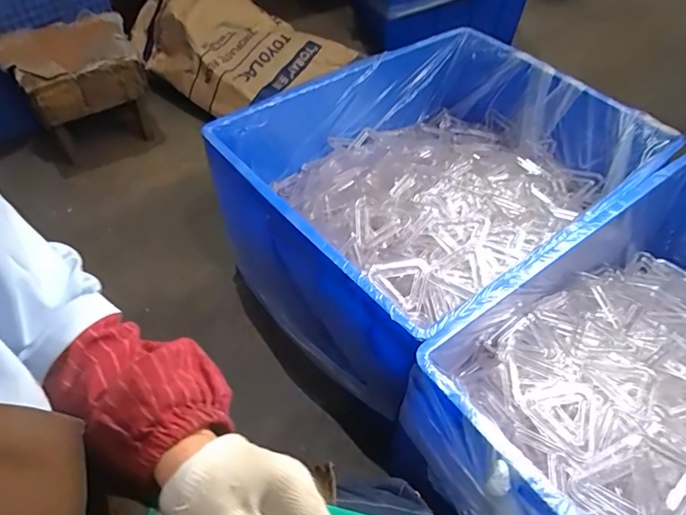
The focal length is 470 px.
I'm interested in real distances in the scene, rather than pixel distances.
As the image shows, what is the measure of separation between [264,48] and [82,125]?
64.5 cm

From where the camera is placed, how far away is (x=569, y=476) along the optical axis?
0.55m

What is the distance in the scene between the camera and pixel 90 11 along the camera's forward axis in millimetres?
1496

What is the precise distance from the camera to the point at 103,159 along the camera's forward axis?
146.4 centimetres

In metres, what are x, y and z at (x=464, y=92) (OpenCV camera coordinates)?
(0.318, -0.430, 1.246)

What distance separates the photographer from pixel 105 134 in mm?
1481

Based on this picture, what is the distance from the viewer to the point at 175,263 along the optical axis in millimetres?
1211

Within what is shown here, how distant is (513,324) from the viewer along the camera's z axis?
714 millimetres

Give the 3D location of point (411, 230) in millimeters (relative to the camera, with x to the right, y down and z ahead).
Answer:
(118, -45, 810)

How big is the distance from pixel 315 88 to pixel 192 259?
21.00 inches

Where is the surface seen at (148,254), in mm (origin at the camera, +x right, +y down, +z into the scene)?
(-499, -8, 1210)

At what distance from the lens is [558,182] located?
1010 mm

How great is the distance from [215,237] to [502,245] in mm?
751

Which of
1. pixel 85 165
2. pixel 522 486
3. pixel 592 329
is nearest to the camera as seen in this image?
pixel 522 486

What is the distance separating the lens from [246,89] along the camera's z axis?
152.4cm

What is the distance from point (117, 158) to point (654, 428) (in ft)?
4.99

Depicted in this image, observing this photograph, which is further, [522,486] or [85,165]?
[85,165]

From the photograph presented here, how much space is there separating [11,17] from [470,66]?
1.31m

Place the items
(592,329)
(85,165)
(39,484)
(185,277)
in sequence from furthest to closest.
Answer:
(85,165)
(185,277)
(592,329)
(39,484)

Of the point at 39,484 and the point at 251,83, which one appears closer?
the point at 39,484

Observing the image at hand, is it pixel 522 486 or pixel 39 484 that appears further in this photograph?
pixel 522 486

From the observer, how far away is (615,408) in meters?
0.58

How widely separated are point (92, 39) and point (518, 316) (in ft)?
4.58
